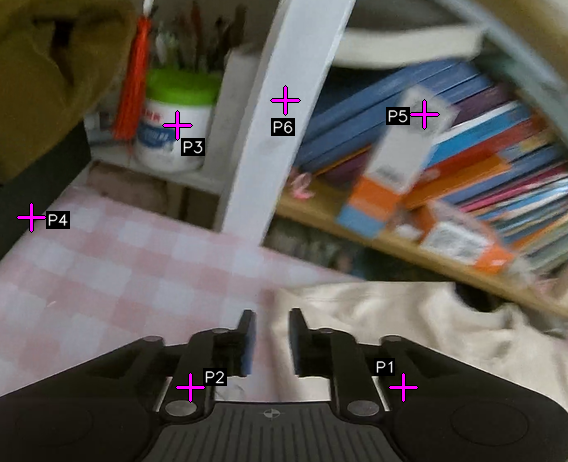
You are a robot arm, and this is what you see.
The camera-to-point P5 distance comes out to 8.4 in.
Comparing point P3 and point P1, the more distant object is point P3.
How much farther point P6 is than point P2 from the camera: 5.5 in.
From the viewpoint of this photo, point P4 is 8.2 in away.
